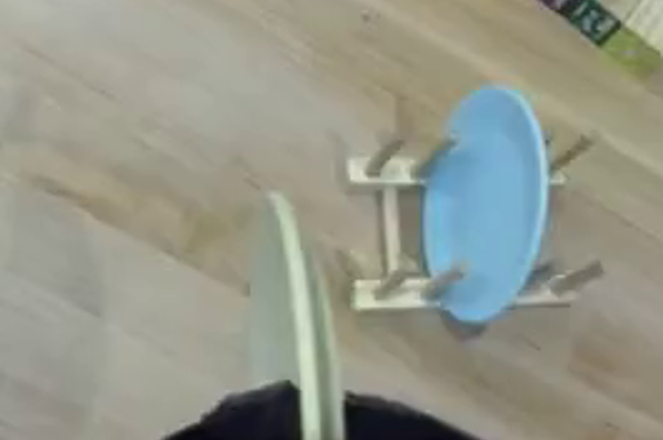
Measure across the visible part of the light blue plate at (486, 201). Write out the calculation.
Actual size ≈ 11.1 cm
Edges: (469, 320), (502, 88)
Size in pixels = √((502 - 469)² + (320 - 88)²) = 234 px
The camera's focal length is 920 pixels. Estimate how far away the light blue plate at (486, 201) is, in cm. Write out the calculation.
Depth = focal length × actual size / size in pixels = 920 × 11.1 / 234 = 43.6 cm
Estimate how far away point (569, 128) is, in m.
0.537
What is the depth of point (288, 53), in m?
0.509
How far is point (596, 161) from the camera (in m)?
0.537
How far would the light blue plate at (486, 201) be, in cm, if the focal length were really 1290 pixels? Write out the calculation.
Depth = focal length × actual size / size in pixels = 1290 × 11.1 / 234 = 61.2 cm
